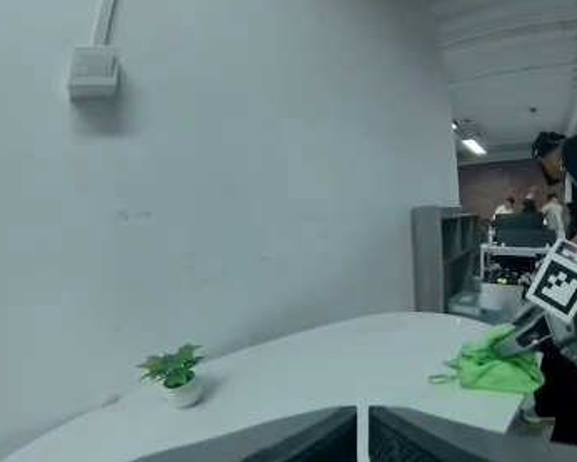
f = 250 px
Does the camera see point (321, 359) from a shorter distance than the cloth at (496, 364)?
no
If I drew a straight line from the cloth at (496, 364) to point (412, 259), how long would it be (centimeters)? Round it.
Somewhere around 88 cm.
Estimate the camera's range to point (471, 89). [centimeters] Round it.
About 258 cm from the camera.
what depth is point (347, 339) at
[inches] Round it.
It's about 19 in away.
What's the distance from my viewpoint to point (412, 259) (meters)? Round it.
Looks like 1.09 m.
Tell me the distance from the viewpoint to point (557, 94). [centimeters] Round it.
Around 199 cm.
